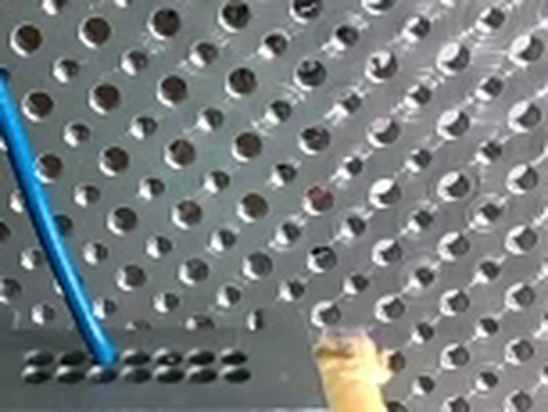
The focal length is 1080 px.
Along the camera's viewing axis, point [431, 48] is three hundred sixteen millimetres out.
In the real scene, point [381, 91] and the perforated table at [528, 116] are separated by forty-six millimetres, point to point.
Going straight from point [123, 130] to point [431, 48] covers ninety-one millimetres.
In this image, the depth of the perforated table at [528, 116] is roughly three hundred thirty-two millimetres.
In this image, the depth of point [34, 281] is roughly three hundred thirty-four millimetres.
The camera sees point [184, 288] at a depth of three hundred forty millimetres.
